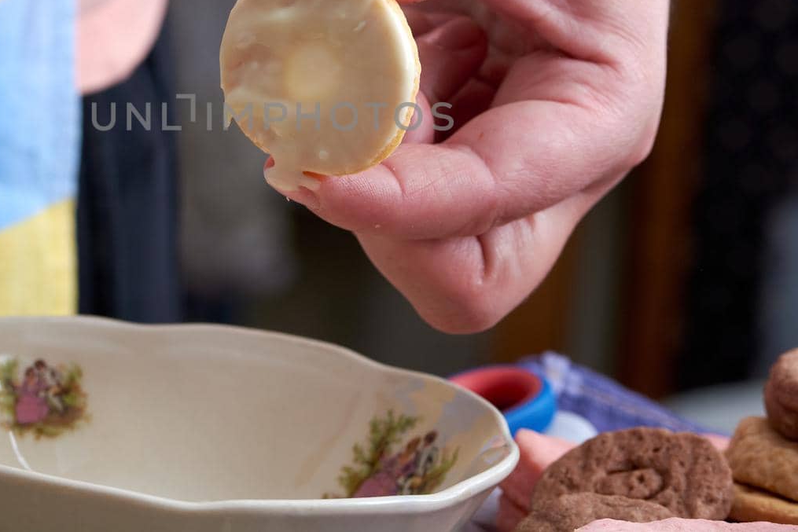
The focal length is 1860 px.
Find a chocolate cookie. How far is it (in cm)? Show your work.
Position in the image: (645, 473)
Opposite edges: (546, 468), (730, 475)
Size in pixels = √((730 − 546)² + (475 − 468)²) = 184 px
Physical size ≈ 4.5 cm
Distance = focal length × physical size / size in pixels = 1860 × 4.5 / 184 = 45.5 cm
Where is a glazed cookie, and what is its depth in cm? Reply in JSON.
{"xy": [319, 70], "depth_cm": 45.4}
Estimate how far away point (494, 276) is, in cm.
51.4
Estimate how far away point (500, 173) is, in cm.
49.1
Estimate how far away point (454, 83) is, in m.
0.530
